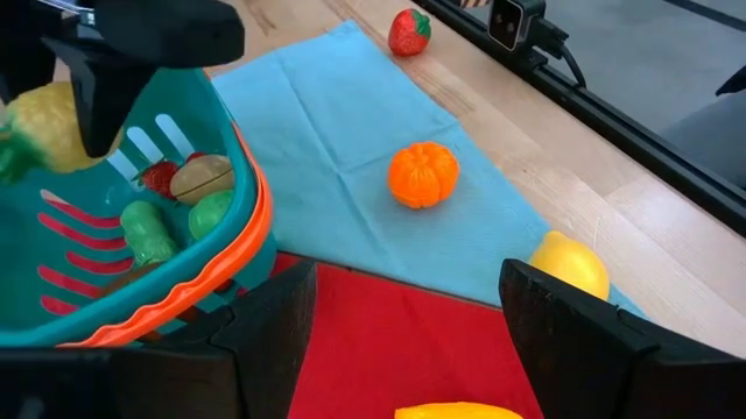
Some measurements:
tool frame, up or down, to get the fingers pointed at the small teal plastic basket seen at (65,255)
Down.

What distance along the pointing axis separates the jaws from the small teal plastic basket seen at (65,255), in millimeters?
149 mm.

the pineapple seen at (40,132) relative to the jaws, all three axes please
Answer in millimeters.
199 mm left, then 27 mm up, then 115 mm forward.

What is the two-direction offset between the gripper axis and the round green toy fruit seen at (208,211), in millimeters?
128 mm left, then 32 mm down.

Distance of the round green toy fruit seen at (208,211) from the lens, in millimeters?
262 mm.

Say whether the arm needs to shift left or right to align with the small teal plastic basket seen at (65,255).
Left.

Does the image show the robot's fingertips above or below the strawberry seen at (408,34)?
Below.

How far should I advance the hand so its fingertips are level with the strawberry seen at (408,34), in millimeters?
335 mm.

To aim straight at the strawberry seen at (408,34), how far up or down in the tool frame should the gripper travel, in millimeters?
98 mm up.

